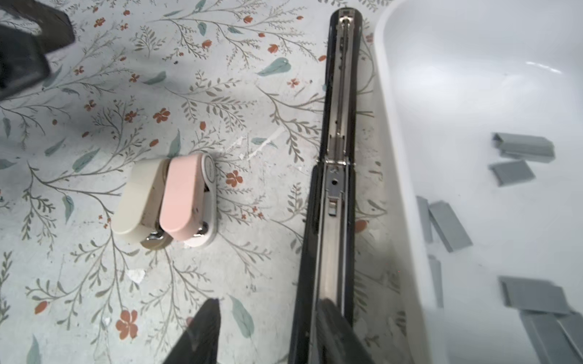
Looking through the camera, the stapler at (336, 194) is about 15.6 cm away.
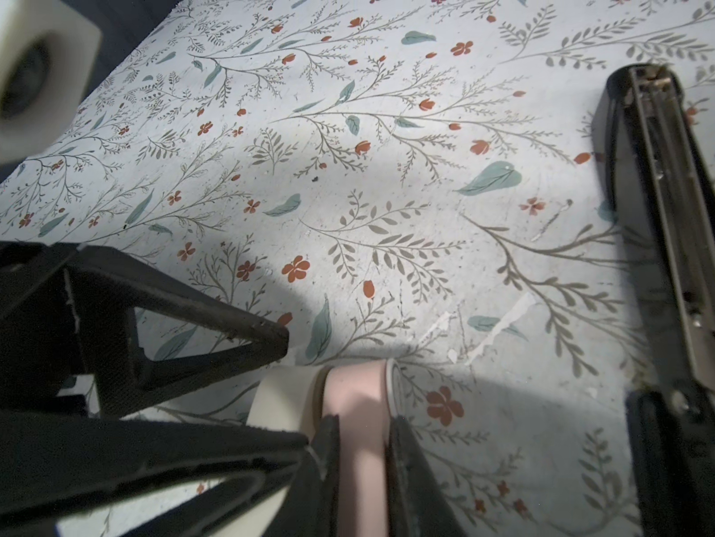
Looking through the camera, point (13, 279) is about 9.1 cm away.
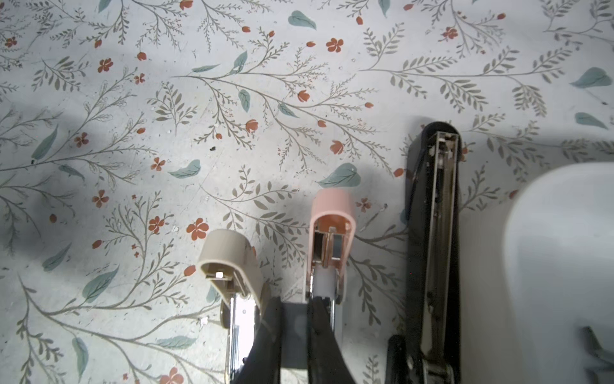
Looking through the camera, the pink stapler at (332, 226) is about 10.5 cm away.
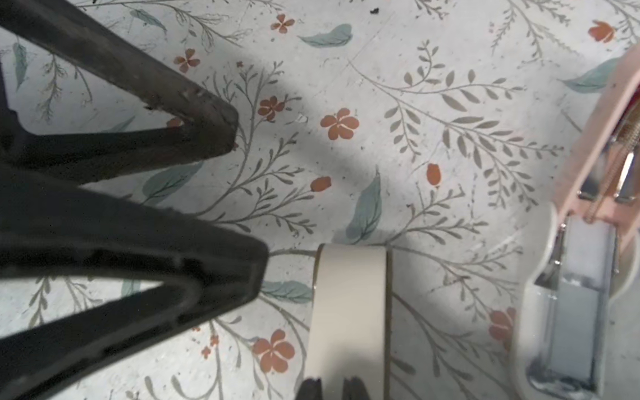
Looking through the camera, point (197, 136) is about 11.4 cm away.
